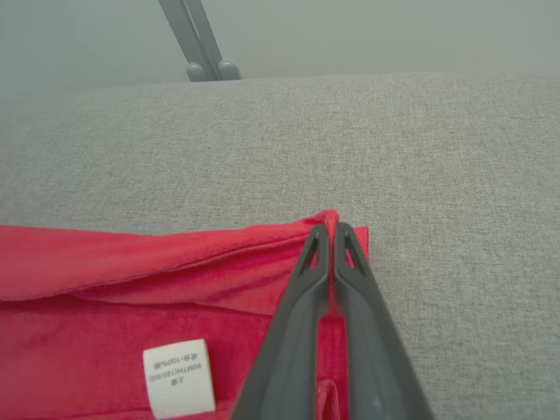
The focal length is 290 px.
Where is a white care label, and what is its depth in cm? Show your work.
Pixel: (176, 362)
Edge pixels: (146, 384), (211, 374)
Size in pixels = sqrt((211 - 146)**2 + (384 - 374)**2) = 66 px
Physical size ~ 2.7 cm
Distance = focal length * physical size / size in pixels = 290 * 2.7 / 66 = 11.9 cm
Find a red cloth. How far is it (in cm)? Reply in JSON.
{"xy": [70, 298], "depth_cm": 15.6}
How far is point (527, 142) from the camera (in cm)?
21.7
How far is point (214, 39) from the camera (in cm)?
55.5
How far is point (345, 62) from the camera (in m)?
0.57
